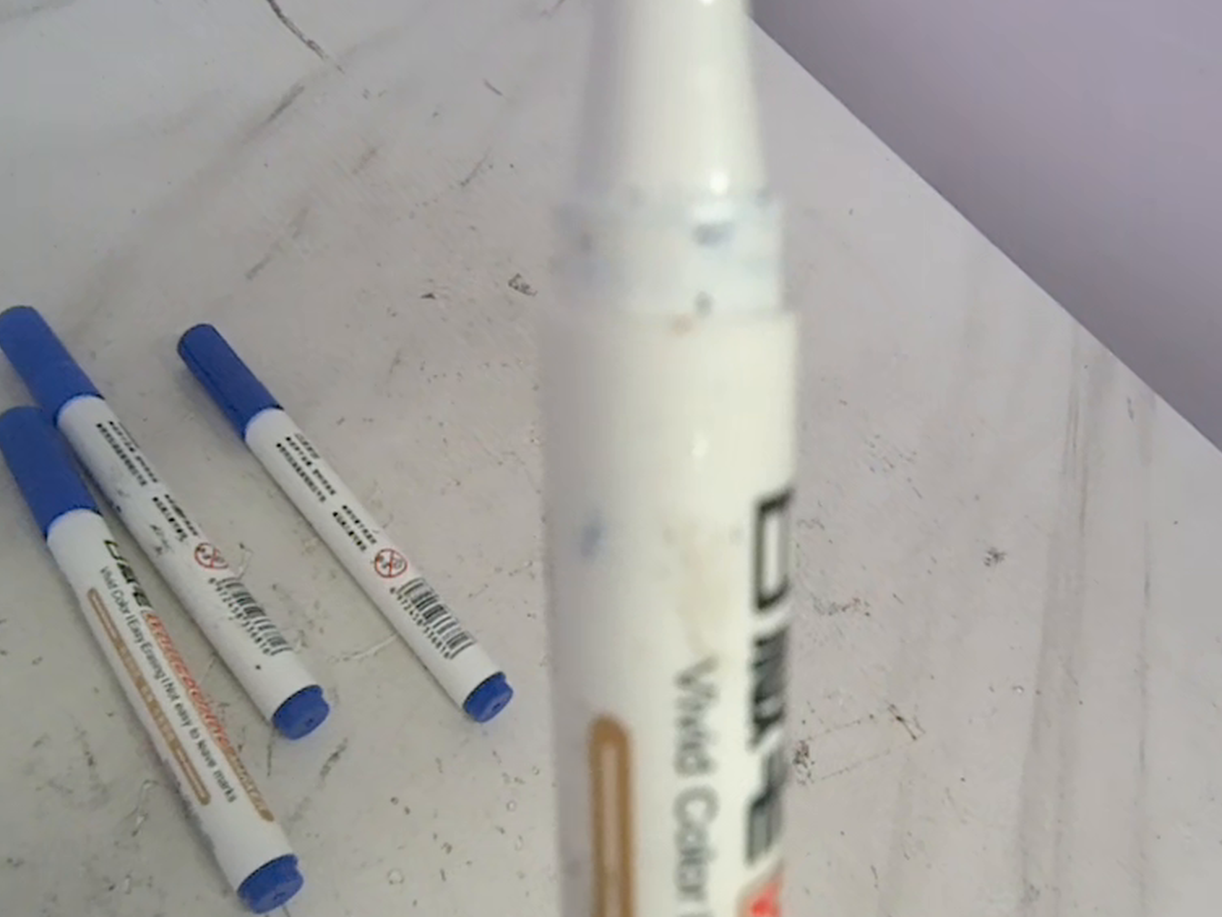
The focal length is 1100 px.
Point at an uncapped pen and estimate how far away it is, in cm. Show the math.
Position in the image: (677, 516)
Edges: (550, 659), (787, 659)
Size in pixels = 787 − 550 = 237 px
True size ≈ 1.2 cm
Depth = focal length × true size / size in pixels = 1100 × 1.2 / 237 = 5.6 cm
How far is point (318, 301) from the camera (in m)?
0.36
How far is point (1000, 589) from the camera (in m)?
0.41
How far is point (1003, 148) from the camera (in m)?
0.61
